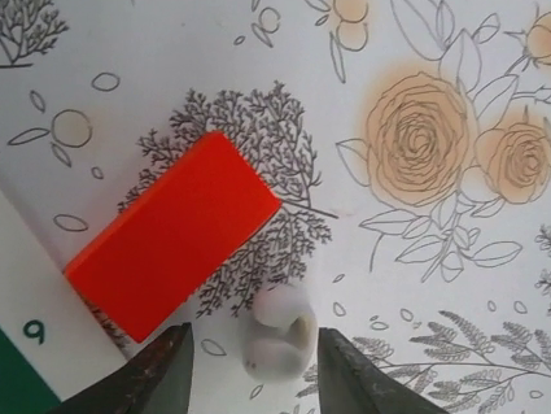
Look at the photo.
(1) What does the red block located at (173, 251) measure lengthwise? Reply in plain English.
Solution: Probably 51 mm.
(2) Find the true width of the red block located at (173, 251). Reply in plain English.
Solution: About 26 mm across.
(3) Tell me the distance from the viewpoint to the red block located at (173, 251). Reply in plain English.
Solution: It's 136 mm away.
